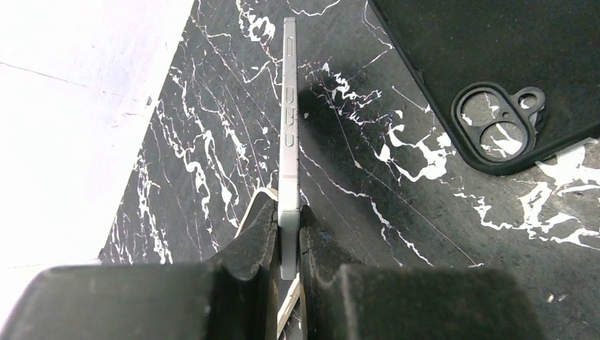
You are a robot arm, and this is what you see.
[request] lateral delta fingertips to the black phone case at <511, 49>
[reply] Best guess: 98 mm to the right.
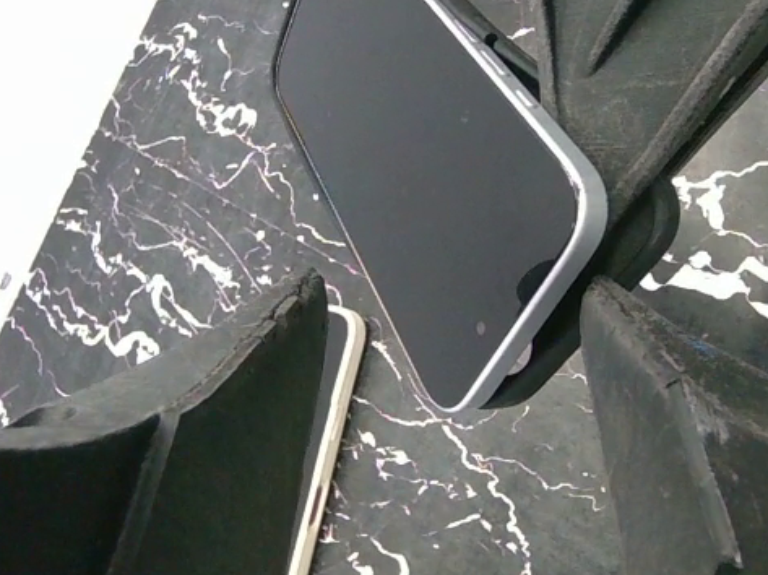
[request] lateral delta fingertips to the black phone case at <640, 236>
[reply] Best guess: 39 mm to the right.
